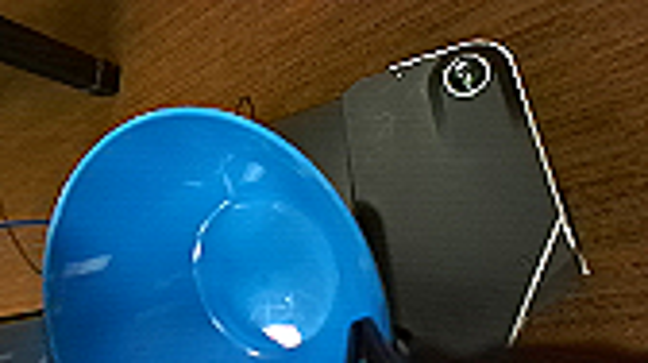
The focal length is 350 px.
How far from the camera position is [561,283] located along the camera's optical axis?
369 mm

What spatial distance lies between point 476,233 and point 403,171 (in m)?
0.117

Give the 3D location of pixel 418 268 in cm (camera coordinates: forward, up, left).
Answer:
(41.5, -10.4, -11.3)

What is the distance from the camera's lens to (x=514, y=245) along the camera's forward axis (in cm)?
36.9

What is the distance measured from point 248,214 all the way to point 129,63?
107.3 centimetres

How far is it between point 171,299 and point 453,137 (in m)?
0.368

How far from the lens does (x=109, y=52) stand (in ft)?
3.486

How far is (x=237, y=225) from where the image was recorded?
189mm

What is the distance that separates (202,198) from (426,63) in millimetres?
396

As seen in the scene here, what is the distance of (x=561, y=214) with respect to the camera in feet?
1.171

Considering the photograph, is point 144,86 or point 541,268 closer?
point 541,268

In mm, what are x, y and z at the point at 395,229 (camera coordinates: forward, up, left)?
(440, -61, -91)

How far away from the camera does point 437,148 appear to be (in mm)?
440

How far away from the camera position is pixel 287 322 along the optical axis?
17.8cm

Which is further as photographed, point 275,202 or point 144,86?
point 144,86

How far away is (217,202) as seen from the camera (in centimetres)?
19.0

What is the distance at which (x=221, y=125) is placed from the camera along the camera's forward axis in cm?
14.5

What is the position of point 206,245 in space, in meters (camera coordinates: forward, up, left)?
(0.194, -0.036, 0.065)

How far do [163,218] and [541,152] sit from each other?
38.4 cm

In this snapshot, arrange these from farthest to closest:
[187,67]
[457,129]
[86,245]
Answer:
[187,67]
[457,129]
[86,245]

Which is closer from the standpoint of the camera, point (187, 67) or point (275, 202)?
point (275, 202)

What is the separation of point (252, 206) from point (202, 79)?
2.675 ft

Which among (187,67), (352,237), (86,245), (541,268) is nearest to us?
(352,237)
